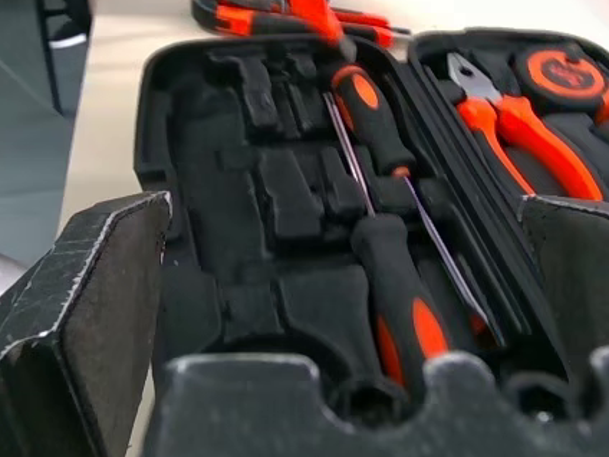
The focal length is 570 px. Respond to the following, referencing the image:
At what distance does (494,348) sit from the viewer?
21.5 centimetres

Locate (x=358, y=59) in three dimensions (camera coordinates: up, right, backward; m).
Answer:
(0.102, 0.032, -0.333)

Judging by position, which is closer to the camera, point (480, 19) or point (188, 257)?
point (188, 257)

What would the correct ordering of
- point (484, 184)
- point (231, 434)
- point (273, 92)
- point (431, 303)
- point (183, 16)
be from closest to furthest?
point (231, 434), point (431, 303), point (484, 184), point (273, 92), point (183, 16)

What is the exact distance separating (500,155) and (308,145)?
9.6 centimetres

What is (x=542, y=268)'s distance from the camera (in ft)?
0.309

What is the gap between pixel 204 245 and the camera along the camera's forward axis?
0.245m

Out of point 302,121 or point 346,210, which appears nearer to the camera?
point 346,210

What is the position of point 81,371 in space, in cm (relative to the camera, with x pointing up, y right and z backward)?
(-1.5, -2.4, -6.2)

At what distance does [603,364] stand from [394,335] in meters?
0.160

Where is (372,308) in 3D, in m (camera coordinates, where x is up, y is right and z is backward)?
(-0.030, 0.026, -0.219)

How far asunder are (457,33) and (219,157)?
17.2 centimetres

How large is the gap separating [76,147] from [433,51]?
0.214m

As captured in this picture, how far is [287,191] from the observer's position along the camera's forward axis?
25.1 cm

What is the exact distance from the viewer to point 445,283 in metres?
0.235

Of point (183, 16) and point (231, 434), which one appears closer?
point (231, 434)

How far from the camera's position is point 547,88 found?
319 millimetres

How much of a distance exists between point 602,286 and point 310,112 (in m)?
0.240

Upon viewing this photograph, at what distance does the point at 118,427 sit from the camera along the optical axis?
0.072 m

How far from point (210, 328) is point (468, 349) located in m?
0.096

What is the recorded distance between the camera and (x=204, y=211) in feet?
0.852

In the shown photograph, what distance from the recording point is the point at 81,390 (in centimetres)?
6.2

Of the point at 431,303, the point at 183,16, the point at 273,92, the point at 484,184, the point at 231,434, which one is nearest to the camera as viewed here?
the point at 231,434
